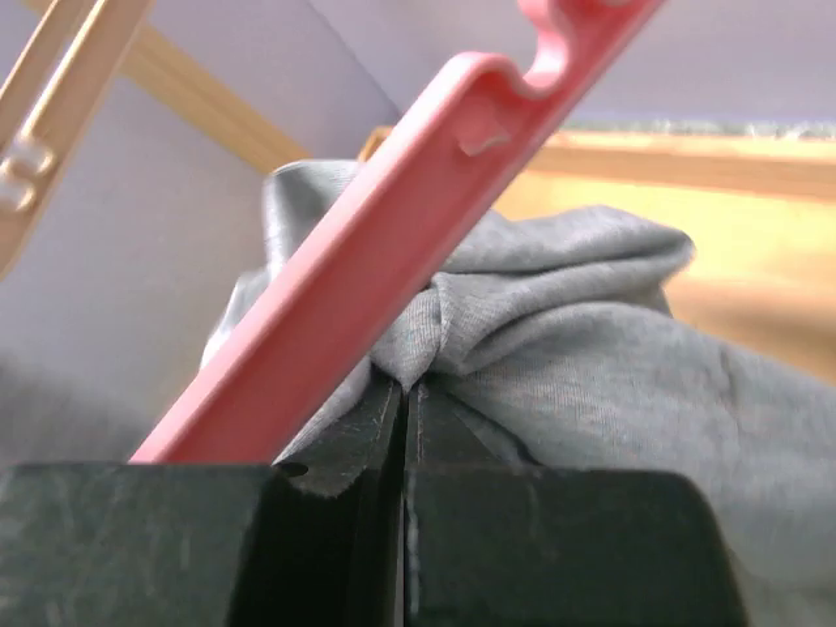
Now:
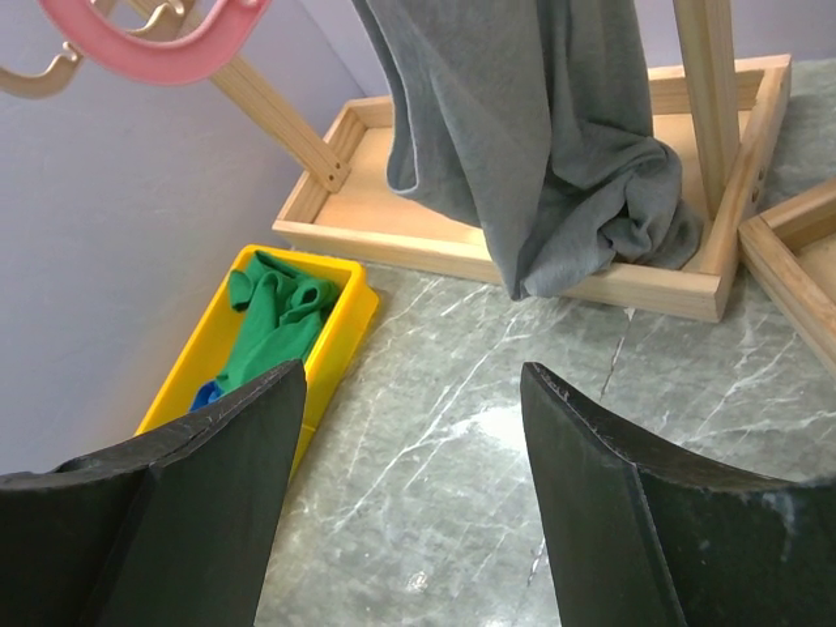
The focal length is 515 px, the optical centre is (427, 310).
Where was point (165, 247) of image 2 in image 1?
[160, 317]
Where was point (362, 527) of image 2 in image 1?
out of view
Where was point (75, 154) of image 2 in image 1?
[42, 228]
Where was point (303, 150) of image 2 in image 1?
hidden
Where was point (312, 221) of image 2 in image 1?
hidden
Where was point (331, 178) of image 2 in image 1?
hidden
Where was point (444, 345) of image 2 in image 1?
hidden
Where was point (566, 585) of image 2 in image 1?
on the gripper
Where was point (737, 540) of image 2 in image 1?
on the gripper
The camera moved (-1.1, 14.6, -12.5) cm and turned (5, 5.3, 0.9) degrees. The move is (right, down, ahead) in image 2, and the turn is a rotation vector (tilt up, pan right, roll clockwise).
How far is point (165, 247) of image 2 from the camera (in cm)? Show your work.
Same point in image 1: (160, 317)
Lens distortion: small
Without the rotation = (160, 317) rotated by (-5, -5.3, -0.9) degrees = (95, 369)
Disparity in y = 369 - 247 = 122 px
Pixels from centre = 369 - 310 = 59 px
Depth = (focal length × move down - pixels from centre × move ahead) / disparity = (515 × 14.6 - 59 × (-12.5)) / 122 = (7519 - (-737.5)) / 122 = 8256.5 / 122 = 67.7 cm
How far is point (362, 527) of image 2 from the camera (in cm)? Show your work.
Same point in image 1: out of view, so can't triangulate
Depth by eye ≈ 49.5 cm
